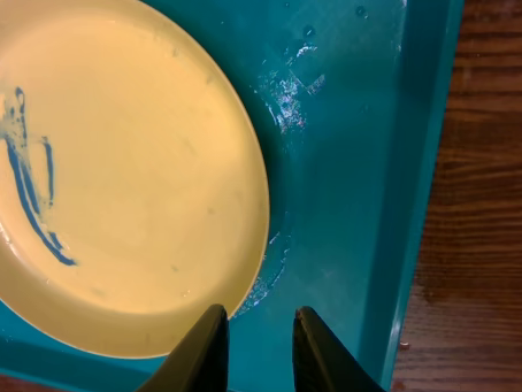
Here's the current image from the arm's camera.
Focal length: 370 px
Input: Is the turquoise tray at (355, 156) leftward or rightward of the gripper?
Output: Right, as far as I can tell.
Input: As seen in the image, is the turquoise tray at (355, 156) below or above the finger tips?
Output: The turquoise tray at (355, 156) appears above the finger tips in the image.
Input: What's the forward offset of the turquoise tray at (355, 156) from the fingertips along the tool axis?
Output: 0.085 meters along the approach axis.
